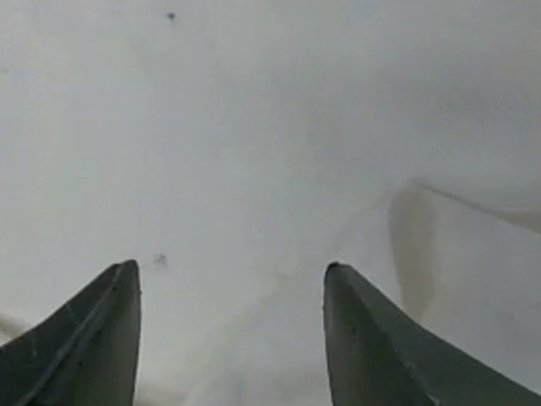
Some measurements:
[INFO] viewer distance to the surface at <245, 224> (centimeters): 22.1
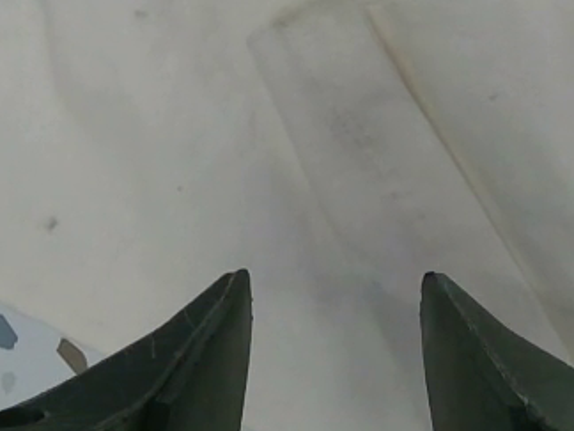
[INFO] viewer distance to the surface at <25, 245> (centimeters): 22.5
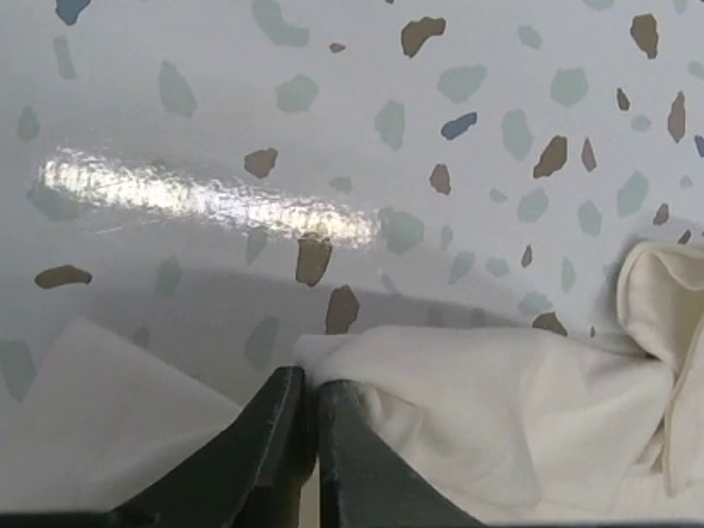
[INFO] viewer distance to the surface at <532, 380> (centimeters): 26.3
